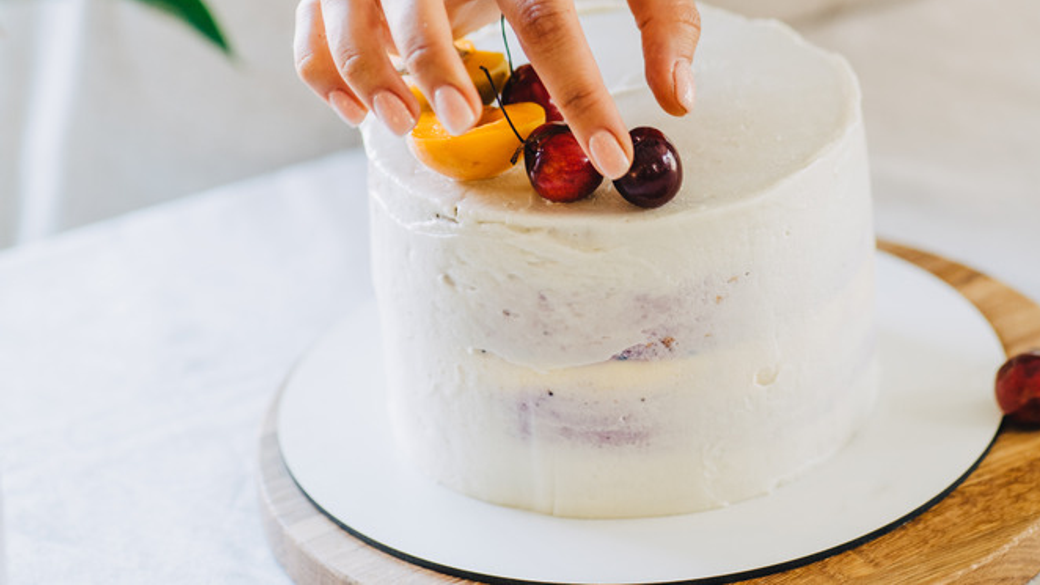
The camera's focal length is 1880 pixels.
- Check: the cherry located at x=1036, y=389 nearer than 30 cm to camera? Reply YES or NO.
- NO
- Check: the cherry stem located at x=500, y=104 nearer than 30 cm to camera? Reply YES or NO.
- NO
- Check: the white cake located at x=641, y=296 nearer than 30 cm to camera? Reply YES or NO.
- NO
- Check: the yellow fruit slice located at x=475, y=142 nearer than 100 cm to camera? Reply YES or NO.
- YES
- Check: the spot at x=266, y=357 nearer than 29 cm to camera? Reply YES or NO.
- NO
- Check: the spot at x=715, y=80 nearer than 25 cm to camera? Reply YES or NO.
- NO
